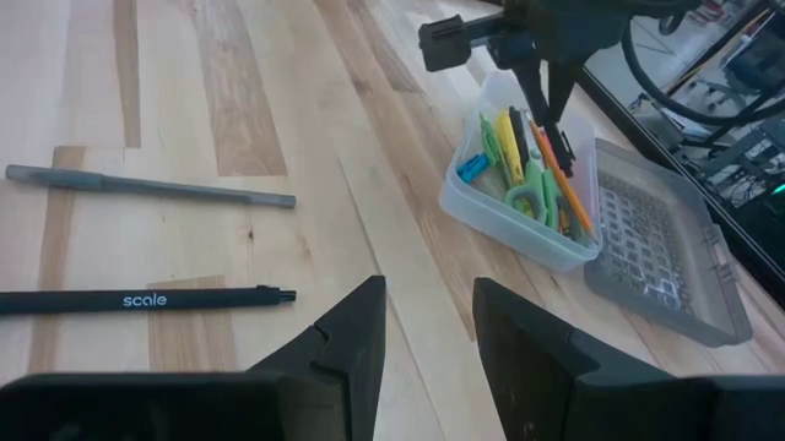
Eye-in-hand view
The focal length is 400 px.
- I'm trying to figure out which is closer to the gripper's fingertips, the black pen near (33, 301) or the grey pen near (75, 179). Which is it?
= black pen
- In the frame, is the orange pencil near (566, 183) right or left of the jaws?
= right
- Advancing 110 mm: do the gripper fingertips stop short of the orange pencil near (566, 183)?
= yes
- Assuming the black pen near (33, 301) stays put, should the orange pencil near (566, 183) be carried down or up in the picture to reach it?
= down
